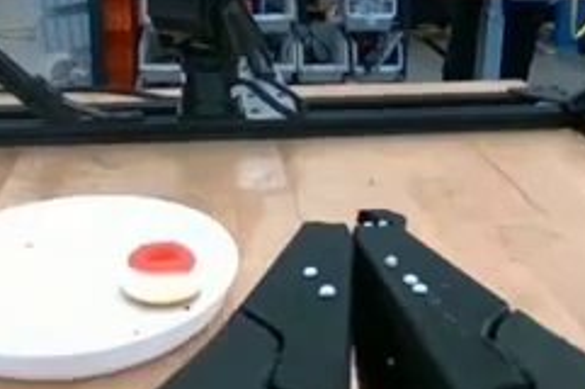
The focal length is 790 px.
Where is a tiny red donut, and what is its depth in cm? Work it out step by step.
Position in the image: (161, 258)
Edge pixels: (129, 257), (195, 257)
Span in the image = 195 − 129 = 66 px
Real span ≈ 4.0 cm
Distance = focal length × real span / span in the image = 790 × 4.0 / 66 = 47.9 cm
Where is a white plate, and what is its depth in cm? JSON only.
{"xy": [15, 305], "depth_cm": 44.6}
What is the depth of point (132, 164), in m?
0.69
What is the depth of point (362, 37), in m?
2.37
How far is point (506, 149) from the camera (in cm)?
72.2
